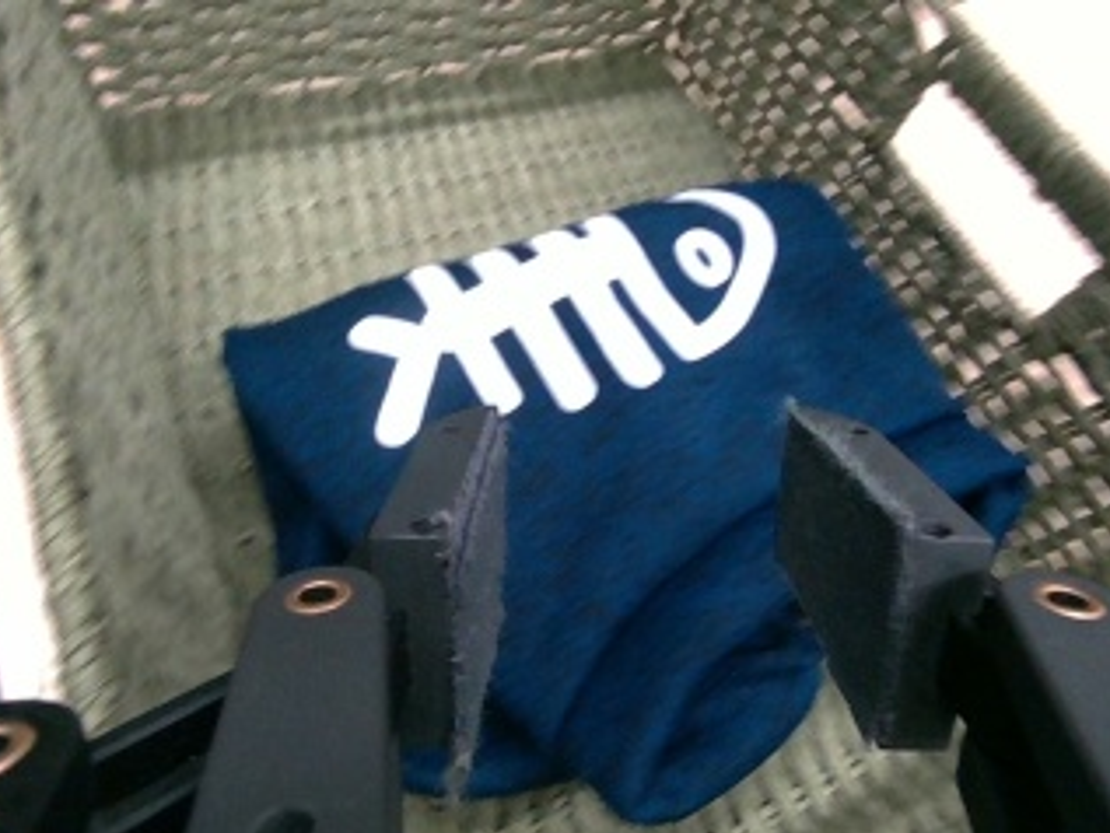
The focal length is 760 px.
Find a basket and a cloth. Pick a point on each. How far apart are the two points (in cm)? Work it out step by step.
Basket: at (236, 152), depth ≈ 30.5 cm
Cloth: at (642, 327), depth ≈ 22.8 cm
Difference in the image plane ≈ 17.7 cm
Depth difference = 30.5 - 22.8 = 7.7 cm
Straight-line distance = sqrt(difference in the image plane^2 + depth difference^2) = sqrt(17.7^2 + 7.7^2) = 19.3 cm
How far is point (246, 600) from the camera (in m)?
0.23
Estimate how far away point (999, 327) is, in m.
0.25
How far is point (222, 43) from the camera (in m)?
0.29
